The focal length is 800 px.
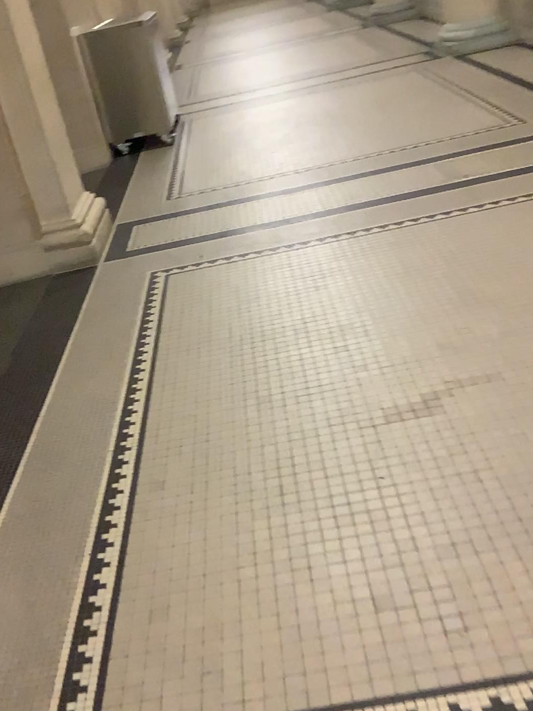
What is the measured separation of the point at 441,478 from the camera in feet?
7.06

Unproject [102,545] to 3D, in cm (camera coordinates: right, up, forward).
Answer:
(-45, -52, 215)

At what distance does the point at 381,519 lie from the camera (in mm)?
2047

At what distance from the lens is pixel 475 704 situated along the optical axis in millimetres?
1517

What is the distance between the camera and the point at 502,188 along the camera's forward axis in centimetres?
421

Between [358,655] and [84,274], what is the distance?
3.07 m

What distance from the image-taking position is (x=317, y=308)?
330 cm

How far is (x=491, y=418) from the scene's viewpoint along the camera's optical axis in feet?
7.73

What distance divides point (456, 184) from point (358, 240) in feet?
2.79

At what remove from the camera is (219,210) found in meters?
4.84

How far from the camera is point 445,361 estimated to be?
270 cm

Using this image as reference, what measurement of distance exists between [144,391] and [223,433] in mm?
483

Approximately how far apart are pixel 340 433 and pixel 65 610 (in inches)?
37.5

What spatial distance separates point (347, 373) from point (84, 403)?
38.3 inches

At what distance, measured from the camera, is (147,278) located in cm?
400

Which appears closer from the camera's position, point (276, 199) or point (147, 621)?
point (147, 621)

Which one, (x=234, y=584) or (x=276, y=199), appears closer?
(x=234, y=584)

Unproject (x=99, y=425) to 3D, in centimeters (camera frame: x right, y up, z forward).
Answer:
(-58, -24, 275)

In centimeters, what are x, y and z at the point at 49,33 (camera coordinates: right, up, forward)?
(-131, 194, 479)

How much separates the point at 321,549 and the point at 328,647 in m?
0.32
